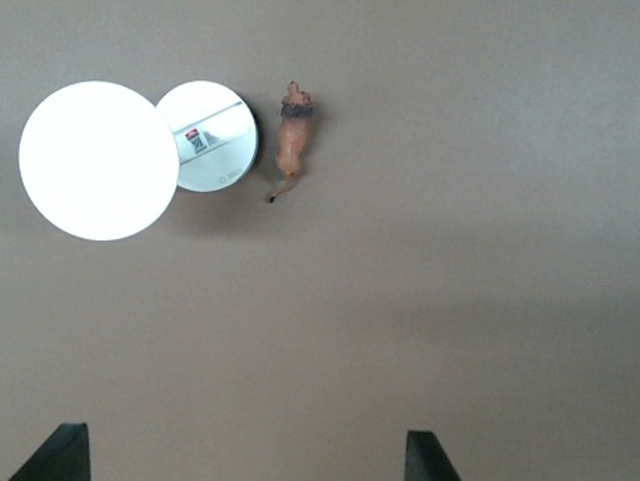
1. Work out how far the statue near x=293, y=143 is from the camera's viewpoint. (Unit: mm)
560 mm
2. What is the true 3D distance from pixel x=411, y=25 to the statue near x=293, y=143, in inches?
7.5 in
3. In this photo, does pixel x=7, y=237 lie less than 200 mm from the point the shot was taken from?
no
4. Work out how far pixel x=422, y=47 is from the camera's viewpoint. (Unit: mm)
607 mm
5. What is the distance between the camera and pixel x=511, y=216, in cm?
63.8 cm
